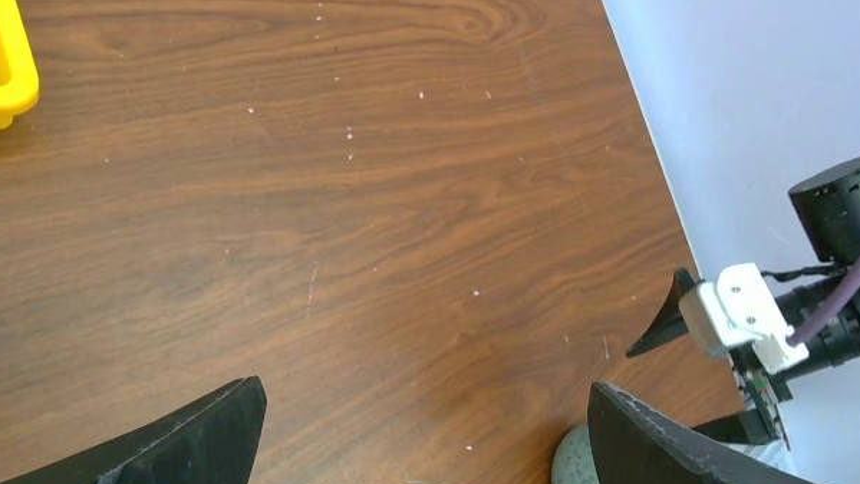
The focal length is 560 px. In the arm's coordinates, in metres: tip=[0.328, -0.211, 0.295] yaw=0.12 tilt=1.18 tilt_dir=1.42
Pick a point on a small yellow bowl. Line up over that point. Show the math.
Small yellow bowl: pixel (12, 84)
Where the gripper would land: (211, 424)
Gap right in the picture ≈ -0.129 m
Gap up in the picture ≈ 0.172 m
Picture right, in the arm's axes = (cos(yaw), sin(yaw)) = (cos(0.12), sin(0.12)) = (0.993, 0.120)
Picture up, in the arm's axes = (-sin(yaw), cos(yaw)) = (-0.120, 0.993)
Move = gap right × picture right + gap up × picture up = -0.129 × (0.993, 0.120) + 0.172 × (-0.120, 0.993) = (-0.149, 0.155) m
New position = tip + move = (0.328, -0.211) + (-0.149, 0.155) = (0.179, -0.056) m
Length of the move = √((-0.149)² + 0.155²) = 0.215 m
Lined up before the move (within 0.02 m)? 0.215 ≥ 0.02, so no
